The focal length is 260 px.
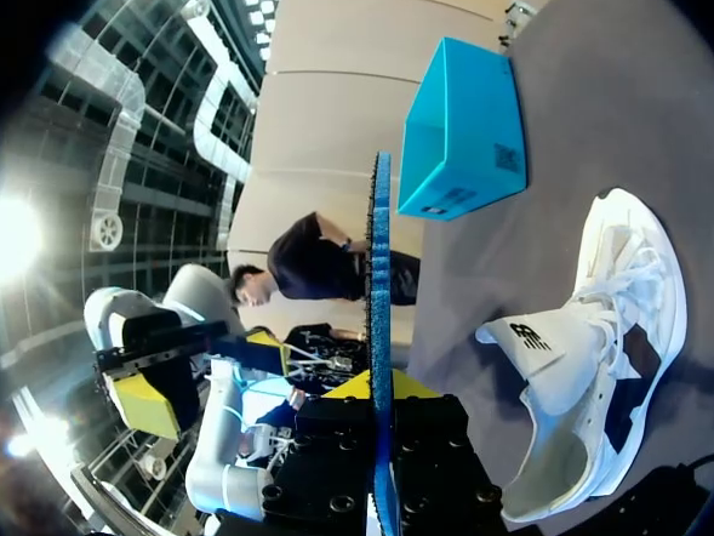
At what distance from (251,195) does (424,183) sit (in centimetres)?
161.0

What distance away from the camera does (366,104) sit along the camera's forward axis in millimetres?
1610

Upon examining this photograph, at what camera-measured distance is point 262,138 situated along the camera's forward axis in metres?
1.68

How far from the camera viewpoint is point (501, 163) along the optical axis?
30.8 cm

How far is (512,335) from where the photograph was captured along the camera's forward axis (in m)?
0.10

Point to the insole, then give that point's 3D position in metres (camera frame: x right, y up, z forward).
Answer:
(381, 284), at (0.007, -0.005, 0.075)

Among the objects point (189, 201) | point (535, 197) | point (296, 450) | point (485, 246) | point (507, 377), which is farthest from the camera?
point (189, 201)

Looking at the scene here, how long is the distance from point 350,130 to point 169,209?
4.83m

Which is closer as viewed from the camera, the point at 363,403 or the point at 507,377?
the point at 363,403

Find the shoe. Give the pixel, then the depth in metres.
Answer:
(584,357), 0.087 metres

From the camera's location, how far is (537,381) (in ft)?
0.27

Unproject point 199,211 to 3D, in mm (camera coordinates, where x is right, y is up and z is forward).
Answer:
(-3828, 1371, 5217)

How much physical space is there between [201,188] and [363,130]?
207.53 inches

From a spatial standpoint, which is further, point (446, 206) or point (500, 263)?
point (446, 206)

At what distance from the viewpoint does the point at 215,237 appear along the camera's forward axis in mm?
5929

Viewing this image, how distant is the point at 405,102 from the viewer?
160.3 cm

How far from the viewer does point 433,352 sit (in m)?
0.66

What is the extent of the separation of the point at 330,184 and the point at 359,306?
893 millimetres

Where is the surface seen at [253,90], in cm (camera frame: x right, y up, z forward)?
(-272.7, 447.1, 493.1)
